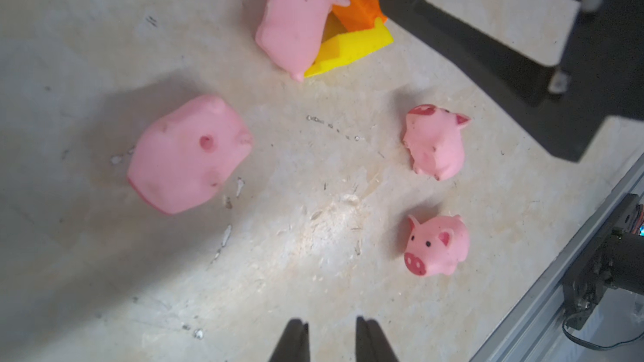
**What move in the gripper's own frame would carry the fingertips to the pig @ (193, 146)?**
4.3 centimeters to the left, 4.5 centimeters up, 2.8 centimeters forward.

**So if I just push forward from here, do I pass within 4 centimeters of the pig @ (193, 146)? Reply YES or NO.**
NO.

